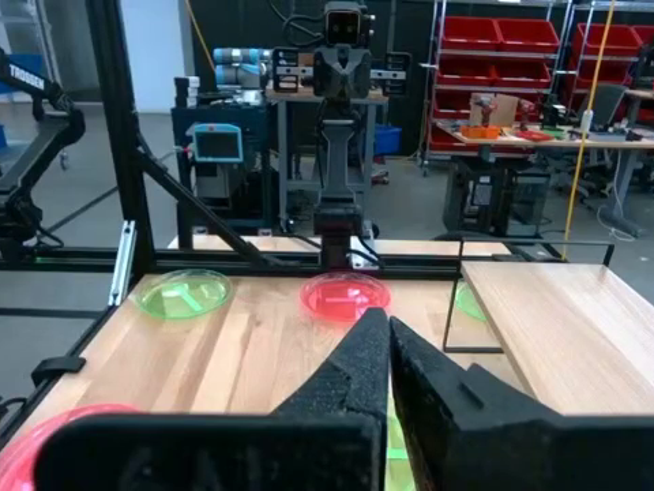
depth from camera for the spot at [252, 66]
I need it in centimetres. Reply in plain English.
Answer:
The z-distance from the camera to the spot at [252, 66] is 250.8 cm.
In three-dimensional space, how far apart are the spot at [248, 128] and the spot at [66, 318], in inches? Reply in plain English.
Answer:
distance from the spot at [248, 128] to the spot at [66, 318] is roughly 54.6 in
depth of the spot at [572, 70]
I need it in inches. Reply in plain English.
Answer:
The camera sees the spot at [572, 70] at a depth of 138.2 in.
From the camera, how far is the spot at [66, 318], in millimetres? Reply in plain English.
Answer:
From the viewpoint of this photo, the spot at [66, 318] is 2079 mm away.
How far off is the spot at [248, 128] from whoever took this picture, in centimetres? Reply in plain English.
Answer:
The range from the camera to the spot at [248, 128] is 259.3 cm.
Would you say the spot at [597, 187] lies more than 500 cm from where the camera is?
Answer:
no
